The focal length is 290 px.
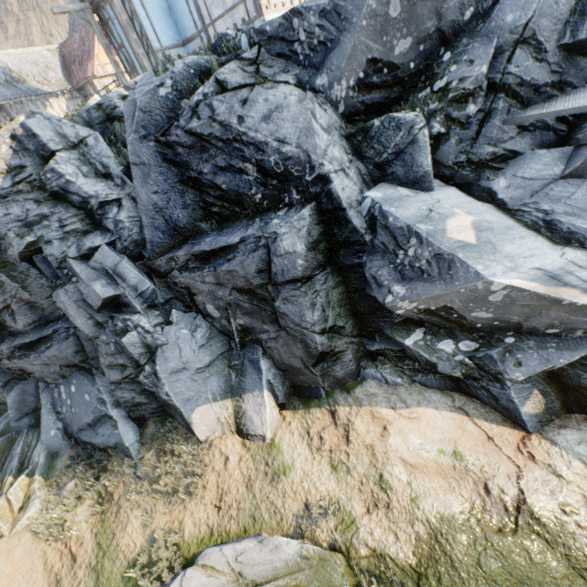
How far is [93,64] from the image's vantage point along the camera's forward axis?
20312mm

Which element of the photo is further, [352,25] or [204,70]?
[204,70]

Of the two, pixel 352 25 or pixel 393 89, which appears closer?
pixel 352 25

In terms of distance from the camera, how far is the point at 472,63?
6.14 meters

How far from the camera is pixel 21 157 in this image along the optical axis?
7066 millimetres

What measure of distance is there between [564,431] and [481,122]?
7.27 meters

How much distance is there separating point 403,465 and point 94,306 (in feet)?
26.3

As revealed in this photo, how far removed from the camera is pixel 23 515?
7.26 m

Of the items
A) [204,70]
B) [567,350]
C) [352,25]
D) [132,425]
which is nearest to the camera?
[352,25]

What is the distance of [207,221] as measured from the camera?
7.48 m

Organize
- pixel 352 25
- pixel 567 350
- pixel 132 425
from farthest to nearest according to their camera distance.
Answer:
pixel 132 425 > pixel 567 350 > pixel 352 25

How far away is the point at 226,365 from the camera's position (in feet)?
25.7

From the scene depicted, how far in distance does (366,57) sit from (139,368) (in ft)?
29.5

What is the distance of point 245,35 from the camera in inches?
255

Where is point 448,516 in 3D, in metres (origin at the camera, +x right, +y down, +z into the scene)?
(2.98, 4.28, 5.62)

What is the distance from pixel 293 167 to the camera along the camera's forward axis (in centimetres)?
621

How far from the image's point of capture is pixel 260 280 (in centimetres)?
650

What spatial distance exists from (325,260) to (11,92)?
2594cm

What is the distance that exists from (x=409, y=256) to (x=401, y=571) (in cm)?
579

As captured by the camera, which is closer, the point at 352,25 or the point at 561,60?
the point at 352,25

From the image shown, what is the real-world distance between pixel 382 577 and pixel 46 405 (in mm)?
10038

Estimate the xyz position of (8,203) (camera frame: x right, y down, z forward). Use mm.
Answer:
(-6588, -2090, 6789)

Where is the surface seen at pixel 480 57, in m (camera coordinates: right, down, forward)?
(3.88, -4.91, 6.10)
